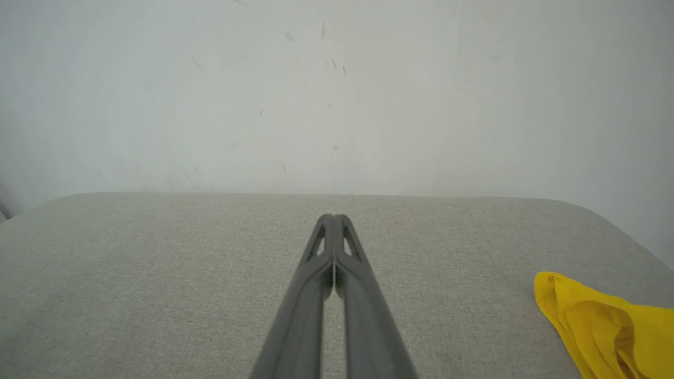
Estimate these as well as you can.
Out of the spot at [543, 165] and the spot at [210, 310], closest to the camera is the spot at [210, 310].
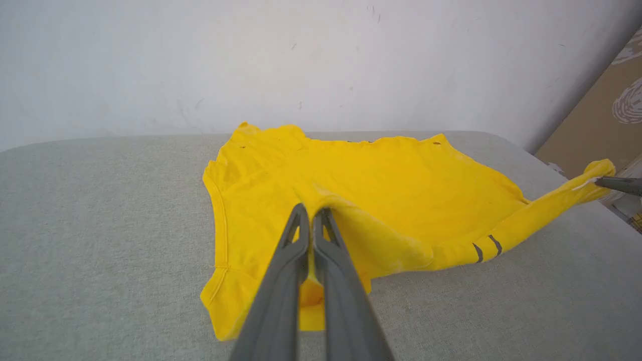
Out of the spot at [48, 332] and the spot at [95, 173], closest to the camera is the spot at [48, 332].
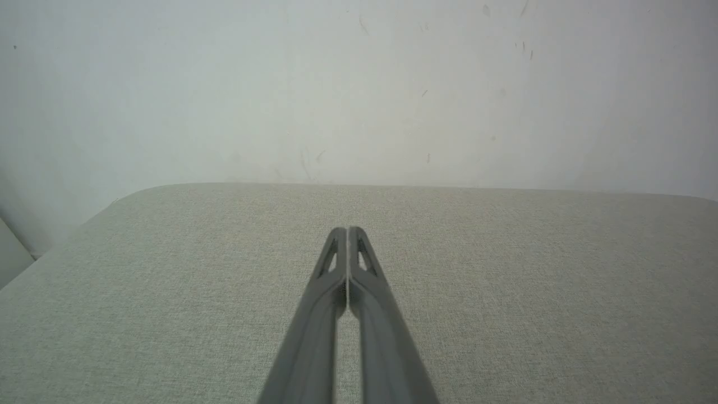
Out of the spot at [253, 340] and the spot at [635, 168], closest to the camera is the spot at [253, 340].
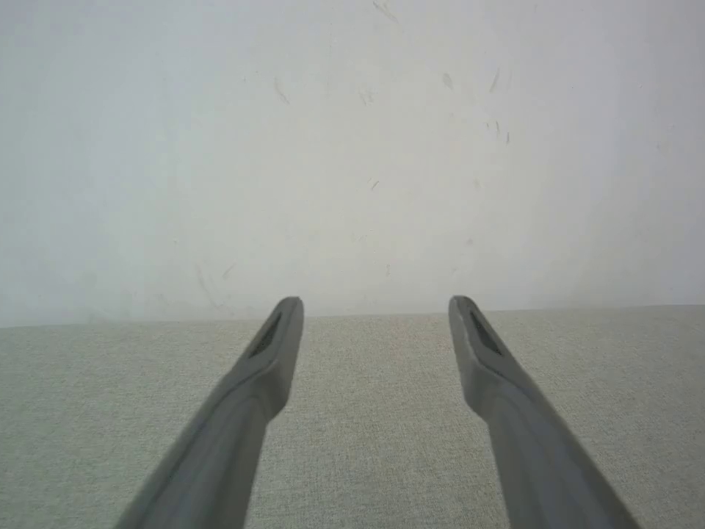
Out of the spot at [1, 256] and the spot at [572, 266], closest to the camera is the spot at [1, 256].
